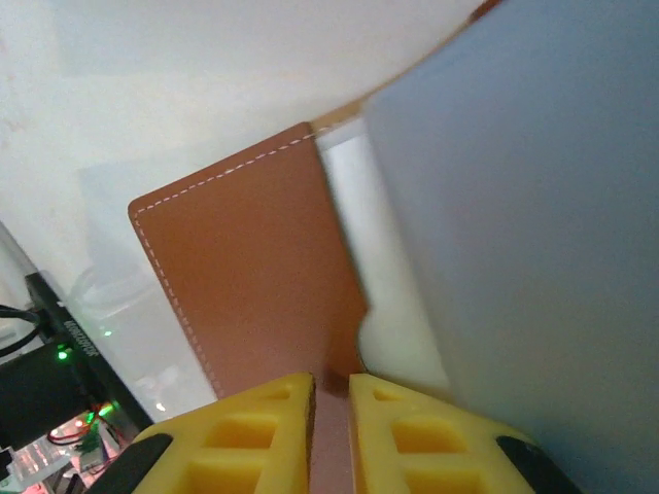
From where the camera sits, does pixel [108, 216] lie nearer than pixel [405, 254]? Answer yes or no.
No.

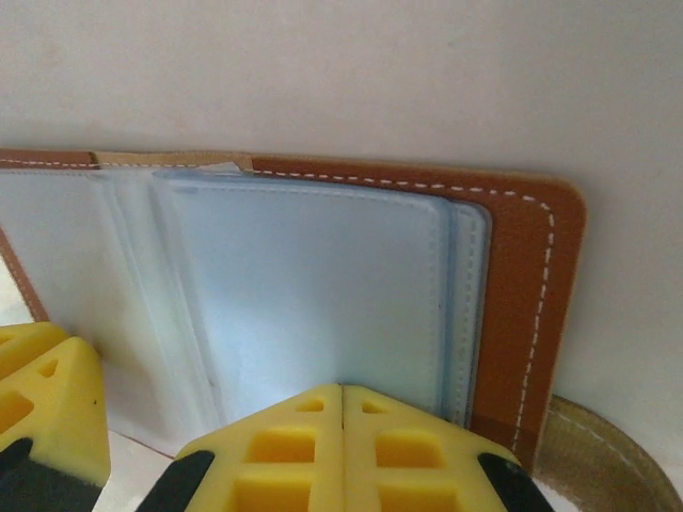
From where the camera sits, does pixel [456, 140] lie nearer than pixel [156, 299]? Answer yes or no.
Yes.

